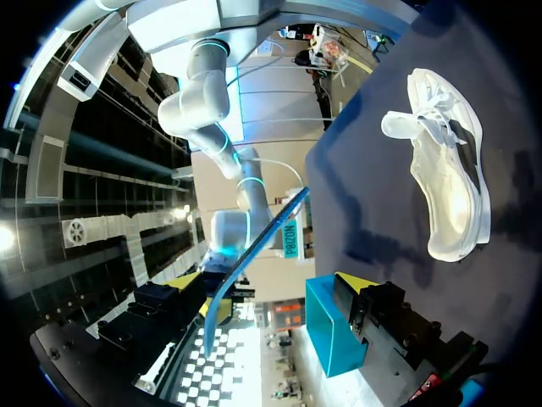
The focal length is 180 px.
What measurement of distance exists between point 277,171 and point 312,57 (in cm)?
166.4

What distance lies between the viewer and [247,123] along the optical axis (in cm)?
208.9

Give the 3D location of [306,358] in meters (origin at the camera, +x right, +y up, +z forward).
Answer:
(1.159, -4.752, 4.095)

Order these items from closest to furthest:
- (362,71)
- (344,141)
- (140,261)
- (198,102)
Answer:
(198,102), (344,141), (362,71), (140,261)

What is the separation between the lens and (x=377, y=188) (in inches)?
16.21

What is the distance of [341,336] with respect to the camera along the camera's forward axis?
0.40m

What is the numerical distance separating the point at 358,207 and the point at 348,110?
1.040 ft

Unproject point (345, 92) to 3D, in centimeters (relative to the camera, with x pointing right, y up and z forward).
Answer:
(87.3, 131.2, 160.3)

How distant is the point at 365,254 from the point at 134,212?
557.2 cm

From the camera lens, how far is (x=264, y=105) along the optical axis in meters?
2.12

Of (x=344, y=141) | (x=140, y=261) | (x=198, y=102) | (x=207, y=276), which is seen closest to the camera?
(x=207, y=276)

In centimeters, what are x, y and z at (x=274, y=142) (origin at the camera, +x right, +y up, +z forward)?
(6.7, 81.3, 214.5)

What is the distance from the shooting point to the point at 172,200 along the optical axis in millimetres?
6057

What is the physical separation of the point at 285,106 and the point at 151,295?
2.54 m

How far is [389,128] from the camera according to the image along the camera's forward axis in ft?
0.49

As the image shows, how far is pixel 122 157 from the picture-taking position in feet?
10.41

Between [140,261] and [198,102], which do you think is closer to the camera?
[198,102]

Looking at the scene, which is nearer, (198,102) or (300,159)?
(198,102)

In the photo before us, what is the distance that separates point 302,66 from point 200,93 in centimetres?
203.3

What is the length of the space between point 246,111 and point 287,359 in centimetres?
774.0

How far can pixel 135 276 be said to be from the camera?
365.6cm

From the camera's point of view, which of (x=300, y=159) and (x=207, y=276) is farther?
(x=300, y=159)

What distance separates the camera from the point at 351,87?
4.778ft
